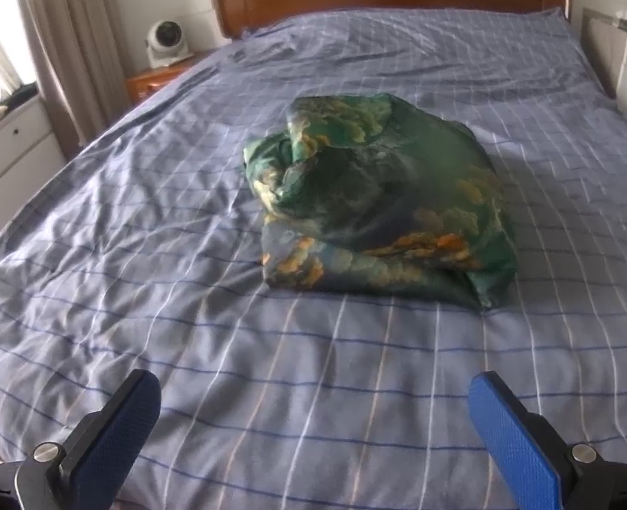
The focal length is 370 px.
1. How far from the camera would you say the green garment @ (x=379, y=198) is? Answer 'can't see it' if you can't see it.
Somewhere near 31.1 cm.
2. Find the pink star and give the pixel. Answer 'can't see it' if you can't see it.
can't see it
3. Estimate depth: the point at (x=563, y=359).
About 29.0 cm from the camera.
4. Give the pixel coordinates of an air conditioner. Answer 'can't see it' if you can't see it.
can't see it
